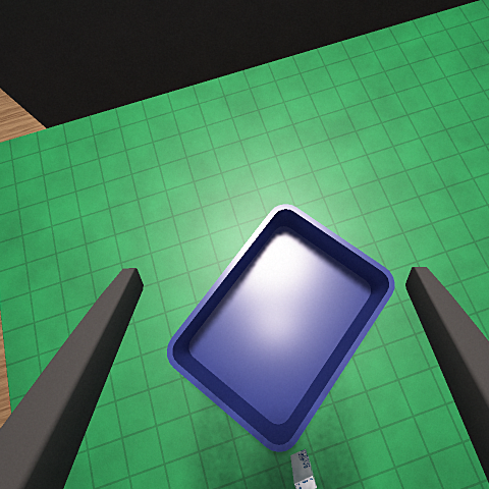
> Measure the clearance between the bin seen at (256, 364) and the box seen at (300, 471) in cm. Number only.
2.6
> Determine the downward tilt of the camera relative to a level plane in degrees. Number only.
74
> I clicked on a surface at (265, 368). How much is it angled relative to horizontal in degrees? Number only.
0
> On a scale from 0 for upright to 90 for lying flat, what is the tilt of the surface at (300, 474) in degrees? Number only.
0
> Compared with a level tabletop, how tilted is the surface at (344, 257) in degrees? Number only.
90
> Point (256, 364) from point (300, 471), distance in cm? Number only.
10.4
